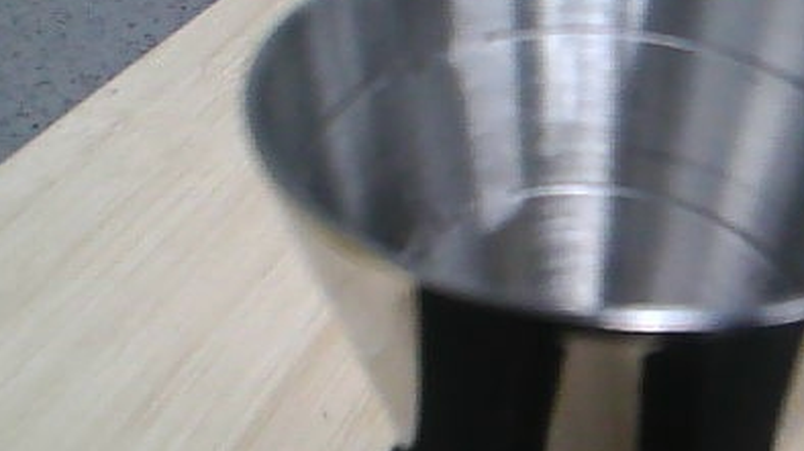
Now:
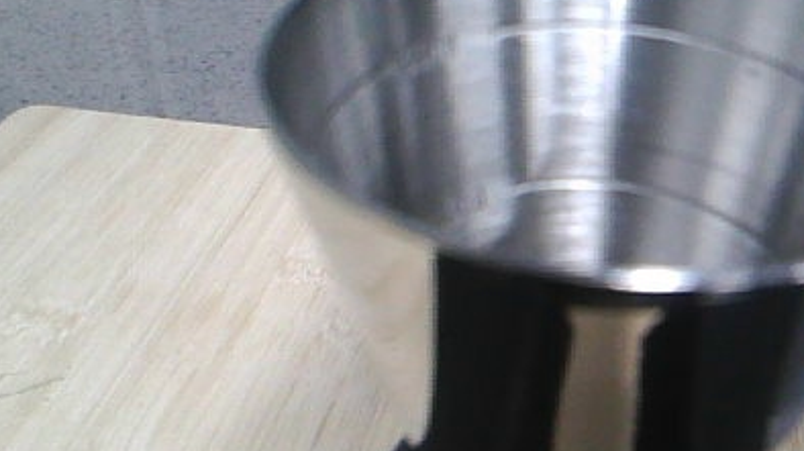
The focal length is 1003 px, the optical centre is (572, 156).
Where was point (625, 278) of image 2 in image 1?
moved
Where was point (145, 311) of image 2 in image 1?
hidden
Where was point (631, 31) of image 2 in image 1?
moved
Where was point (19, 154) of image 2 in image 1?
out of view
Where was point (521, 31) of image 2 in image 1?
moved
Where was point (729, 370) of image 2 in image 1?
on the gripper
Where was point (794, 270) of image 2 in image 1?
moved
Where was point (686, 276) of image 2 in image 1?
moved
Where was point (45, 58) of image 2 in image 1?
out of view
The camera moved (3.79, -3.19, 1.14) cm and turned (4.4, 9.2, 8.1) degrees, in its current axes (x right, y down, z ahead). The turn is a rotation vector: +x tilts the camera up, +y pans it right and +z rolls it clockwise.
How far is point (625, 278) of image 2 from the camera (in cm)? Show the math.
Match in image 1: it moved, so can't triangulate
Estimated depth ≈ 5.3 cm
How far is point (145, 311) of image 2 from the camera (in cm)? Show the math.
Match in image 1: hidden, so can't triangulate
Estimated depth ≈ 26.8 cm
